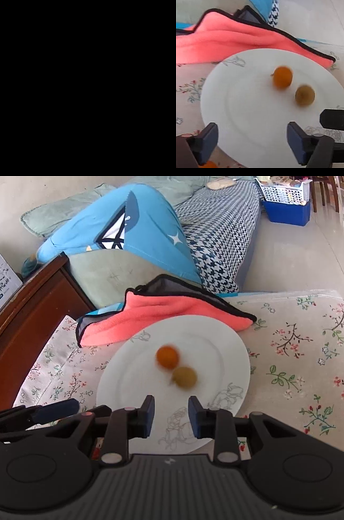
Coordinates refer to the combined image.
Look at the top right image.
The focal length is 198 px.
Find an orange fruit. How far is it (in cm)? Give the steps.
Position in the image: (282, 77)
Endpoints: (282, 66), (282, 90)
Span in pixels = 90 - 66 = 24 px
True span: about 3.5 cm
Depth = focal length * true span / span in pixels = 198 * 3.5 / 24 = 28.9 cm
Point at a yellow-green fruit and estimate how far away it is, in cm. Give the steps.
Position in the image: (305, 95)
Endpoints: (305, 84), (305, 106)
Span in pixels = 106 - 84 = 22 px
True span: about 3.0 cm
Depth = focal length * true span / span in pixels = 198 * 3.0 / 22 = 27.0 cm
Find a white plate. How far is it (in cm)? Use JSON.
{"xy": [248, 116], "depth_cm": 24.2}
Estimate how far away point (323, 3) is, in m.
1.406
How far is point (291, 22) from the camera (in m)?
1.099
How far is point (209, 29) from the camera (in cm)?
32.5
